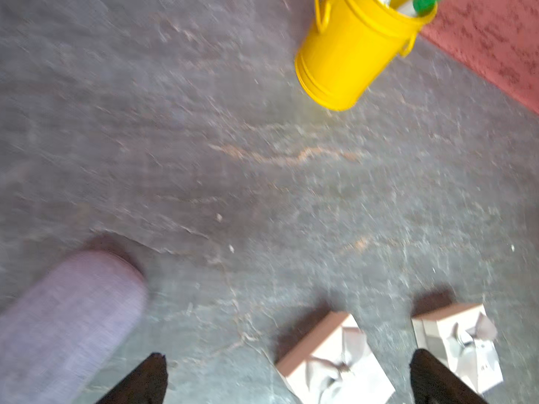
| Euclidean distance to the box seen at (332, 374) from fingertips (inches) | 5 |
